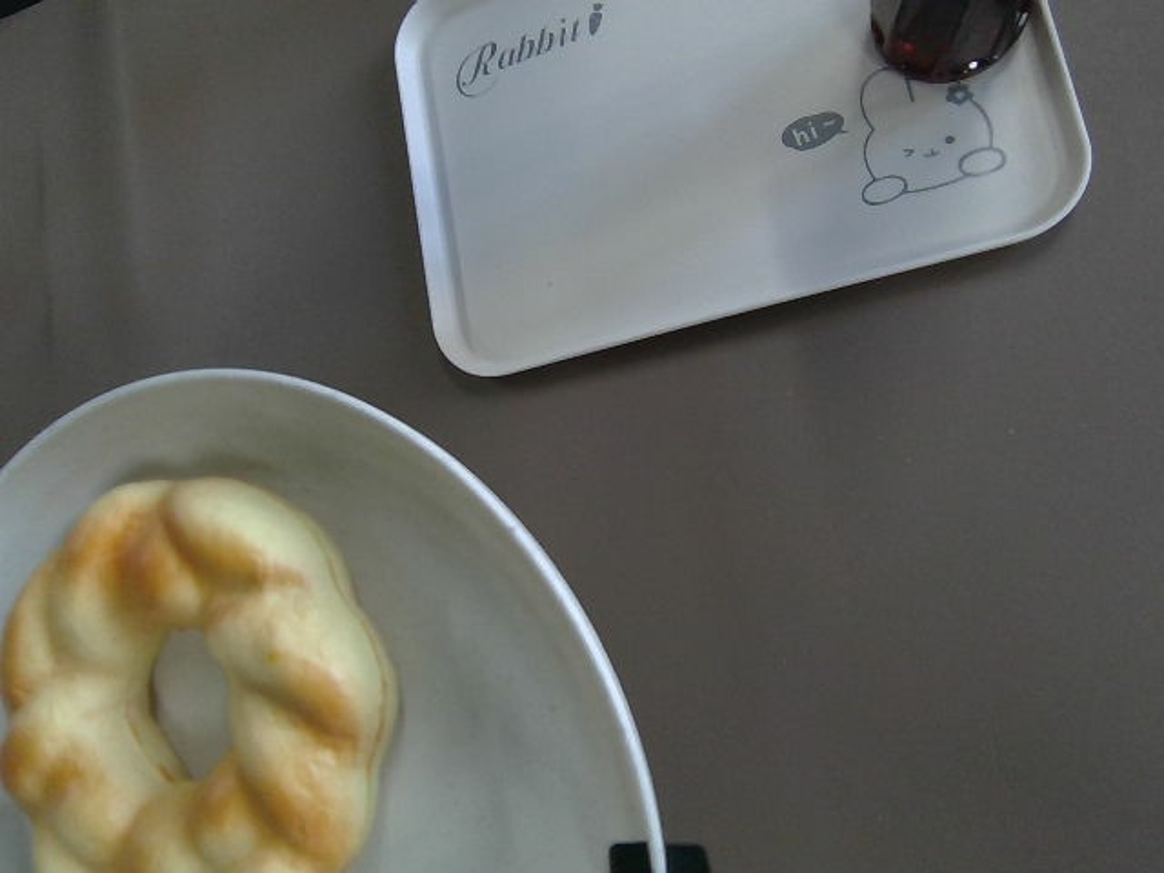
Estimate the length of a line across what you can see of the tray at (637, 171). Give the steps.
True span ≈ 31.3 cm
Edges: (416, 194), (1075, 100)
Span in pixels = √((1075 - 416)² + (194 - 100)²) = 666 px
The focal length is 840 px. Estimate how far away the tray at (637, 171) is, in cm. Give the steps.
Distance = focal length × true span / span in pixels = 840 × 31.3 / 666 = 39.5 cm
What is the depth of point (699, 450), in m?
0.396
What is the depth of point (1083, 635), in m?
0.336
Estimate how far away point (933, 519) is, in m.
0.359
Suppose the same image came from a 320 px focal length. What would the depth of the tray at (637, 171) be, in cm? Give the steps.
Distance = focal length × true span / span in pixels = 320 × 31.3 / 666 = 15.0 cm
